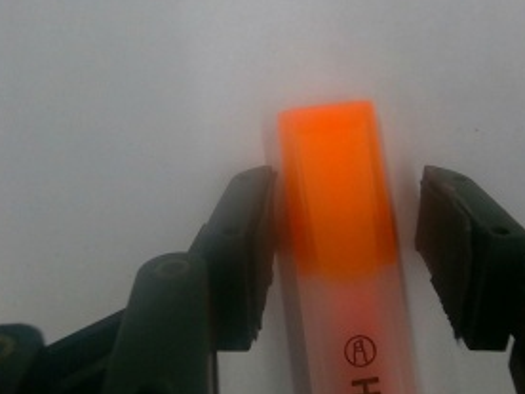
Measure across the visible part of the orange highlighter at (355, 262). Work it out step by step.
Actual size: about 2.4 cm
Opposite edges: (297, 271), (397, 256)
Apparent size = sqrt((397 - 297)^2 + (271 - 256)^2) = 101 px
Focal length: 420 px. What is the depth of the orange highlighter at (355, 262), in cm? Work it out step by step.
Depth = focal length * actual size / apparent size = 420 * 2.4 / 101 = 10.0 cm
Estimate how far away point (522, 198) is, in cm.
11.1
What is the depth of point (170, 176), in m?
0.11
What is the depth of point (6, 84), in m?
0.11
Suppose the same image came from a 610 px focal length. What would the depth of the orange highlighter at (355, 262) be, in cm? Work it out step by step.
Depth = focal length * actual size / apparent size = 610 * 2.4 / 101 = 14.5 cm
